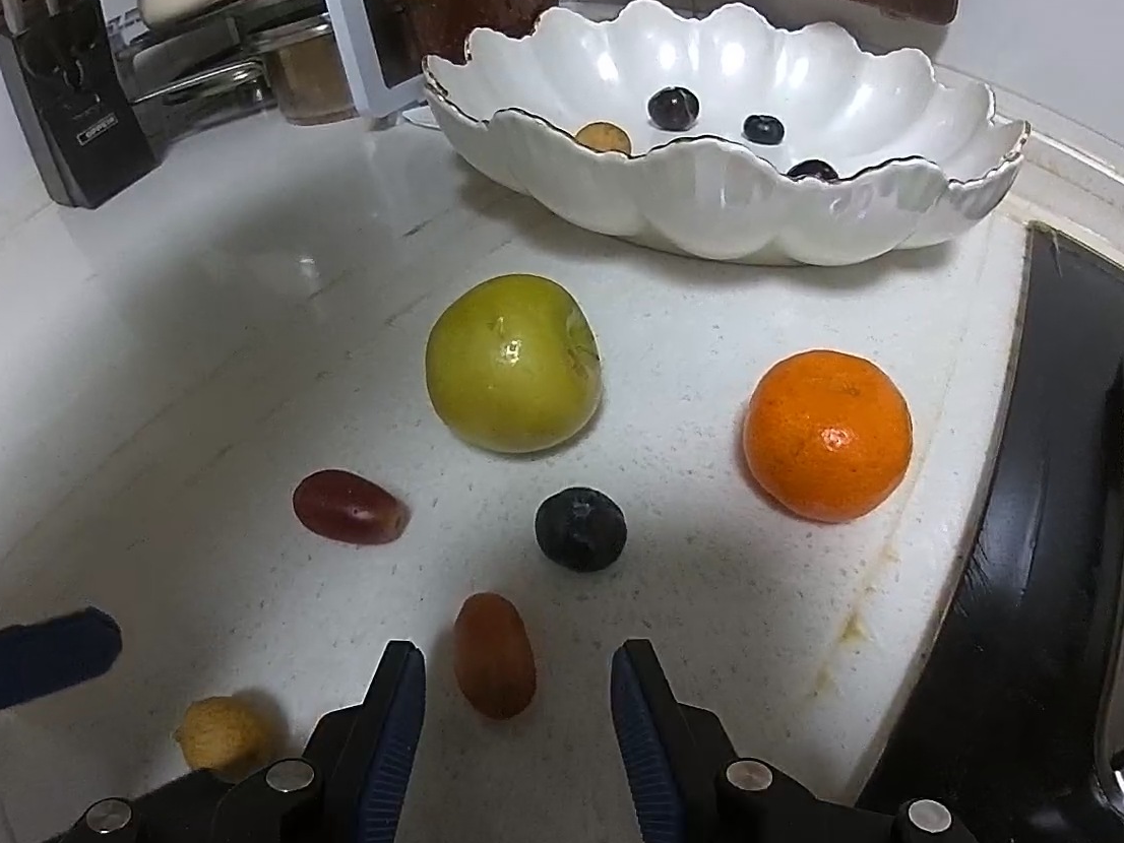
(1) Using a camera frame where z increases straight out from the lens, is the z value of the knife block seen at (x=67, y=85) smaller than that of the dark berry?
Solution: No
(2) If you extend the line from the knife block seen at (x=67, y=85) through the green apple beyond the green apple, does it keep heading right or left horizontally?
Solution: Right
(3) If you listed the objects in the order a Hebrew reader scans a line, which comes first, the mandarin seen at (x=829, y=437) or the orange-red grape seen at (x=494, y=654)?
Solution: The mandarin
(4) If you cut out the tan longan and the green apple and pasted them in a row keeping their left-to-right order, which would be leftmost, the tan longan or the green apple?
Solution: The tan longan
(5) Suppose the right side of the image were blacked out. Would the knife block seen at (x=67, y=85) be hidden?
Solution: No
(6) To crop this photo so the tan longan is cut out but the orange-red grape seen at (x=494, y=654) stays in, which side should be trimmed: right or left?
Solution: Left
